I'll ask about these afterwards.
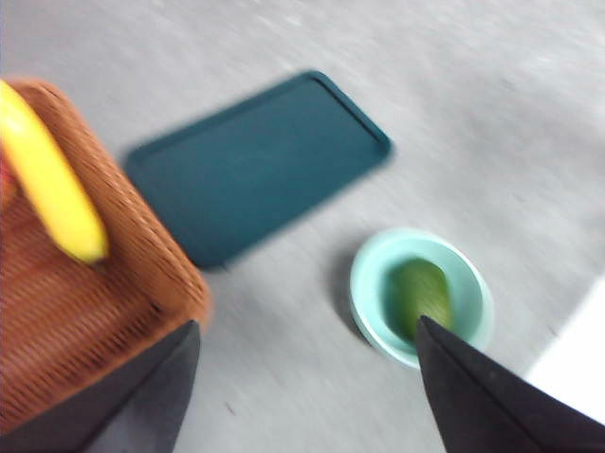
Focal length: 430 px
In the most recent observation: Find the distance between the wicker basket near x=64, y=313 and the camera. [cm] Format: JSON {"estimate_cm": 34.9}
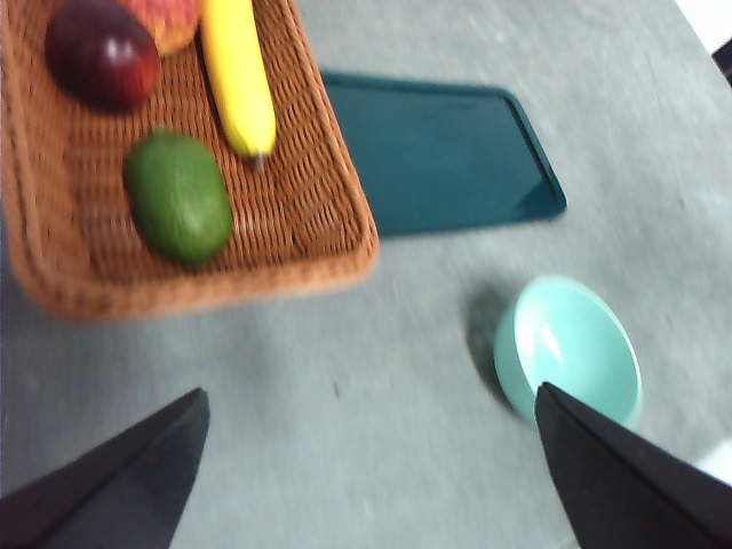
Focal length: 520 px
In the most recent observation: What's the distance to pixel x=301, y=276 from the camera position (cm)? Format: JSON {"estimate_cm": 29.7}
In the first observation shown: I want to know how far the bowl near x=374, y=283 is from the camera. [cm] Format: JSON {"estimate_cm": 40.9}
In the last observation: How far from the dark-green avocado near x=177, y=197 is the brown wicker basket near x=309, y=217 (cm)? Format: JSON {"estimate_cm": 9.8}
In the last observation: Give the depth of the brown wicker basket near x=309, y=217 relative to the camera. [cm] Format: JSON {"estimate_cm": 36.2}
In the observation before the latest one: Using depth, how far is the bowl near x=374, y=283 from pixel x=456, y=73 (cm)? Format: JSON {"estimate_cm": 35.3}
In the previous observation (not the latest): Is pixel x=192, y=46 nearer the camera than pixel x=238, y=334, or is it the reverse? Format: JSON {"estimate": "pixel x=238, y=334"}
